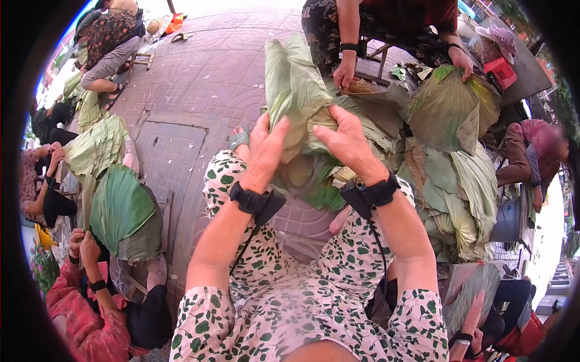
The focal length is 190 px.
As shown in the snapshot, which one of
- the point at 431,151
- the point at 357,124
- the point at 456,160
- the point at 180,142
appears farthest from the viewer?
the point at 180,142

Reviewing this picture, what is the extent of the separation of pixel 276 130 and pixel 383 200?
0.20 meters

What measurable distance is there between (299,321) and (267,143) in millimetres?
280

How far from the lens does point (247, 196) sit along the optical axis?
0.28m

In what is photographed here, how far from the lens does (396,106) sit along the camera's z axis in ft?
2.11

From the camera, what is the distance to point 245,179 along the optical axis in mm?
280

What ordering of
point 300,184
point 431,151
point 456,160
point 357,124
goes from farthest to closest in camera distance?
1. point 431,151
2. point 456,160
3. point 300,184
4. point 357,124

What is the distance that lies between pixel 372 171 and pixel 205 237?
0.28 meters

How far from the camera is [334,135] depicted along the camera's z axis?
10.20 inches

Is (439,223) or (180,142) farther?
(180,142)

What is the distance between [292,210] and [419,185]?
547 mm

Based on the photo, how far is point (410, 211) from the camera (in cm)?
25.6

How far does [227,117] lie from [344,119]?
676 mm

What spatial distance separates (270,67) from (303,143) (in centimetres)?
17.0

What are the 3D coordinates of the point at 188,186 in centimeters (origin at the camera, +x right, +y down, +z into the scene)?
(-48.9, -1.3, 68.8)

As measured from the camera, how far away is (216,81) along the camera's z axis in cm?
79.7

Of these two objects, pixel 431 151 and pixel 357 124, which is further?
pixel 431 151

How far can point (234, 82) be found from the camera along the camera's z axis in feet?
2.64

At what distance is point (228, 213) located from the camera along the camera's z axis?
275 mm

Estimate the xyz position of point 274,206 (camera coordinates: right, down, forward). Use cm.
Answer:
(-5.1, 3.0, 32.5)

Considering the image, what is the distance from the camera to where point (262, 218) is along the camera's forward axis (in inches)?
12.88

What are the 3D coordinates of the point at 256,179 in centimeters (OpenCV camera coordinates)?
(-7.2, -1.5, 27.8)
